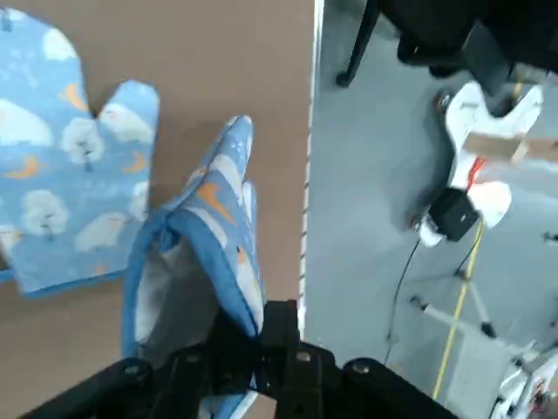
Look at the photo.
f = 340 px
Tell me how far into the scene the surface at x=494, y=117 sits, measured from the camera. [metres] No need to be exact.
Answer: 1.8 metres.
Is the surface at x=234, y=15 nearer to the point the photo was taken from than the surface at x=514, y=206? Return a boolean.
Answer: True
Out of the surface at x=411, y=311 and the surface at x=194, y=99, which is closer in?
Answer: The surface at x=194, y=99.
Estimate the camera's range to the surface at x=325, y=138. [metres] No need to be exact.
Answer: 1.4 metres.
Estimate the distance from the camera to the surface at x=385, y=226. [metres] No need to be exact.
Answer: 1.8 metres.
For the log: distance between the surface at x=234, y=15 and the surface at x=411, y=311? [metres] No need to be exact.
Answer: 2.3 metres.
